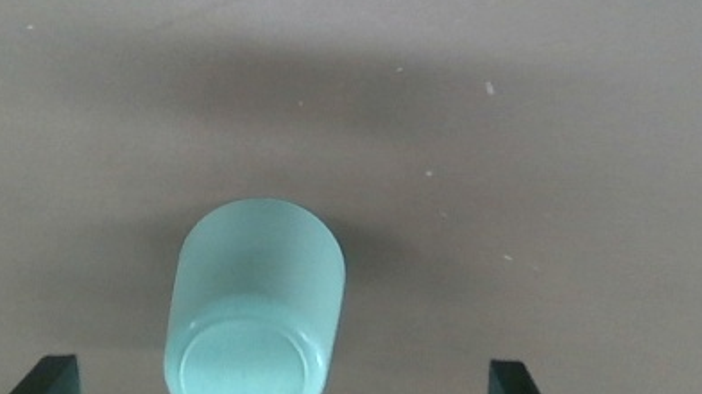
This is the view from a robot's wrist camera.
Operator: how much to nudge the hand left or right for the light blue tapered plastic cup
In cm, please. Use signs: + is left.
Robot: 1.6
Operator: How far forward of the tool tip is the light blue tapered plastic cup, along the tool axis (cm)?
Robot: 8.2
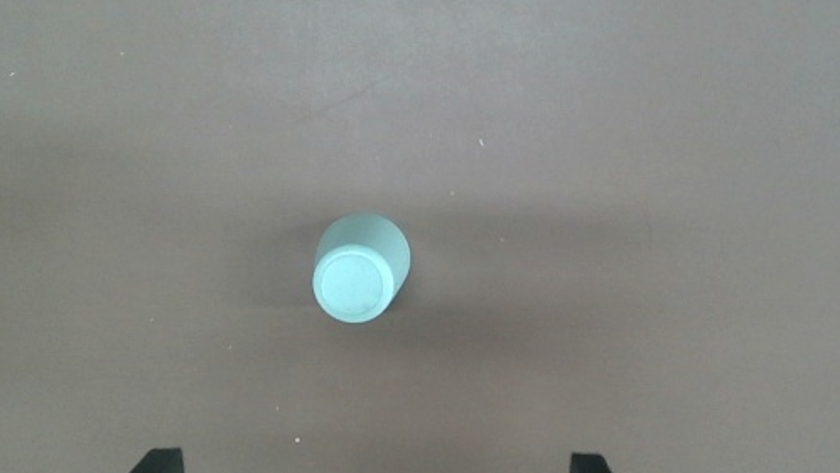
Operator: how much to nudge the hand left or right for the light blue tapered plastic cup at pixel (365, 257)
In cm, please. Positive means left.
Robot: 2.9
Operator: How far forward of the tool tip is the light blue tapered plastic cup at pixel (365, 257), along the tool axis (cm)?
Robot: 28.6
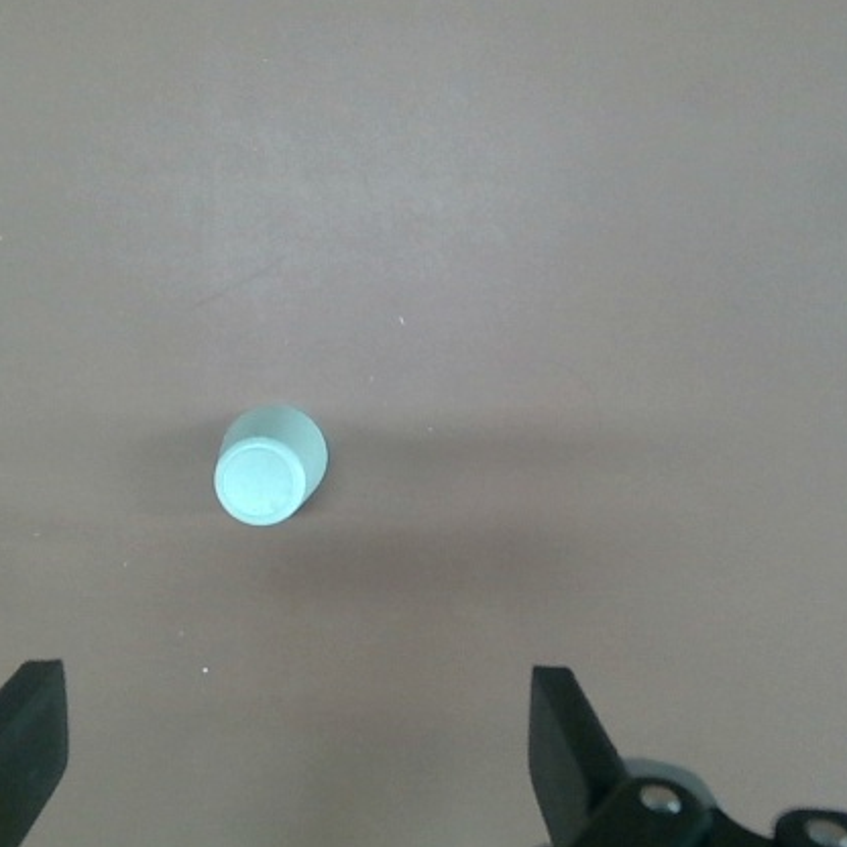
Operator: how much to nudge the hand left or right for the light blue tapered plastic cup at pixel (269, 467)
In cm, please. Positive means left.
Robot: 4.1
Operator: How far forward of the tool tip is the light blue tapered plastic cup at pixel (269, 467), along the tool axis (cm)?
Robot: 31.6
